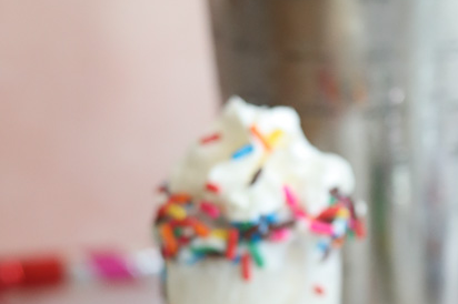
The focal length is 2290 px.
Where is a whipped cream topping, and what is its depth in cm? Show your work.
Location: (259, 165)
Edges: (182, 159), (352, 175)
Size in pixels = √((352 - 182)² + (175 - 159)²) = 171 px
Actual size ≈ 4.1 cm
Depth = focal length × actual size / size in pixels = 2290 × 4.1 / 171 = 54.9 cm
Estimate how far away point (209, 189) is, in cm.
53.7
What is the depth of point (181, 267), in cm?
54.6
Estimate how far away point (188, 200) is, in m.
0.544
